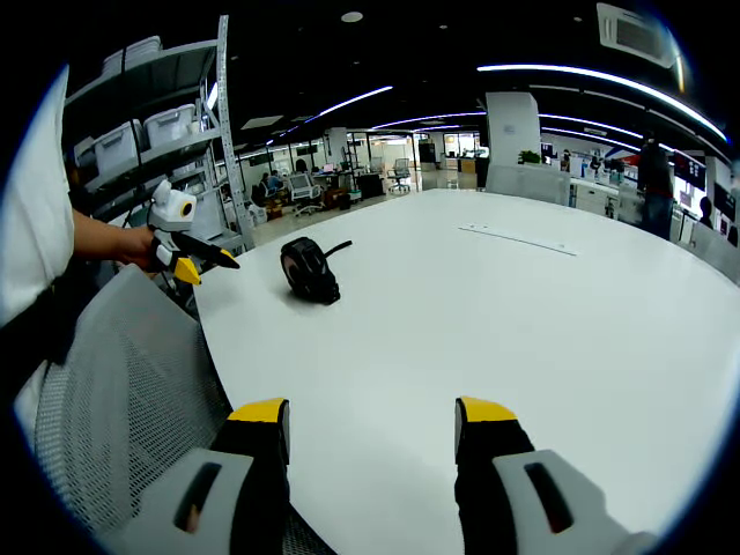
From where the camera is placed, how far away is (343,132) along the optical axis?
5116 mm

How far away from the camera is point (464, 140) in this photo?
4857 mm

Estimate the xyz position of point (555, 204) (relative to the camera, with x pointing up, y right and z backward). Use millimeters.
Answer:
(342, 763, -775)

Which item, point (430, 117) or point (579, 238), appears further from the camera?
point (430, 117)

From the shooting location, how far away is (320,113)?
4.530 m

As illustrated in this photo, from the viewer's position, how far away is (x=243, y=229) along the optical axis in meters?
0.998

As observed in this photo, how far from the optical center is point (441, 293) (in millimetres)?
328

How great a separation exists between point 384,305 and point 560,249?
40.1cm

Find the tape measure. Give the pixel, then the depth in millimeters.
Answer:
(310, 269), 326 millimeters

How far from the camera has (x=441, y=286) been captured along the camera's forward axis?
0.344m

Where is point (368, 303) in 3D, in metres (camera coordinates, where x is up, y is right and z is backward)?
(-0.024, -0.007, -0.329)

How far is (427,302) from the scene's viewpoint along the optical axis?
1.028 ft

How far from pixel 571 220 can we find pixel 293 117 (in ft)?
19.035

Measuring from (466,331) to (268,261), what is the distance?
0.458 metres

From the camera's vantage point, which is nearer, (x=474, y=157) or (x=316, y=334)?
(x=316, y=334)

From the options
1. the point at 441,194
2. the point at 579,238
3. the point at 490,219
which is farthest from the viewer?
the point at 441,194

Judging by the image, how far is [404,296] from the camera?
0.333m

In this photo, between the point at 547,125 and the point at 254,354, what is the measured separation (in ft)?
23.029
